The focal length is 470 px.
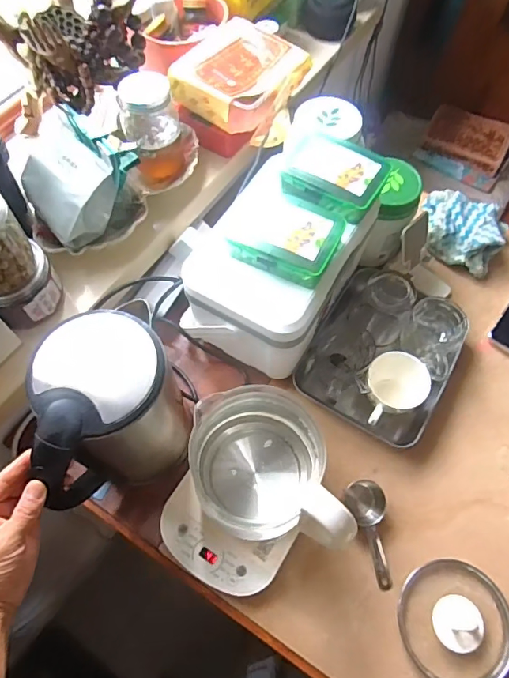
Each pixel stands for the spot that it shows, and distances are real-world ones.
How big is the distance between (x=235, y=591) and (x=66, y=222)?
1.678 feet

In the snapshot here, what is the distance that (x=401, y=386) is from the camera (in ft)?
2.196

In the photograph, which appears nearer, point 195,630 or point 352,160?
point 352,160

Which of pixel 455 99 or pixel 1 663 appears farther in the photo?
pixel 455 99

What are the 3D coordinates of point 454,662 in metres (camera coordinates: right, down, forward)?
(0.236, 0.382, 0.554)

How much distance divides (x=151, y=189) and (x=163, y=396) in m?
0.348

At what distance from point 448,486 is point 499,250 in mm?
427

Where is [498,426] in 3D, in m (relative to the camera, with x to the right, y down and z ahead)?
(0.362, 0.130, 0.696)

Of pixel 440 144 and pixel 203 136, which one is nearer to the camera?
pixel 203 136

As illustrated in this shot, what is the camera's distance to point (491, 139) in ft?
4.286

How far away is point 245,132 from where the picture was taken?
74.3 cm

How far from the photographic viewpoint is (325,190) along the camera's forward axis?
0.608 m

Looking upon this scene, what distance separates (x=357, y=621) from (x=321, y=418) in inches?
10.13

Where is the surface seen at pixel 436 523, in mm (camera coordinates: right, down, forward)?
(245, 248, 629)

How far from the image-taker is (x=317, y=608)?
59.2cm

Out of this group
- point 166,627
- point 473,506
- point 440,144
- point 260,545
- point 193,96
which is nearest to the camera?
point 260,545

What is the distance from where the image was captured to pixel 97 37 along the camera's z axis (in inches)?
24.95

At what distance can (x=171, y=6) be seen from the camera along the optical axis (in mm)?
801

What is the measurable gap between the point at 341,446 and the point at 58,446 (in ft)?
1.284

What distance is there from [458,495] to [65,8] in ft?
2.902

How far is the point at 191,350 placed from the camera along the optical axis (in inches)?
29.44

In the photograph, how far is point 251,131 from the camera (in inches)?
29.21

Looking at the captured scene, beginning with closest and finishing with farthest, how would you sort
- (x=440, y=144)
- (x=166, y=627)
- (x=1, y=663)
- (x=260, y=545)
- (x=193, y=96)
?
(x=1, y=663) < (x=260, y=545) < (x=193, y=96) < (x=166, y=627) < (x=440, y=144)
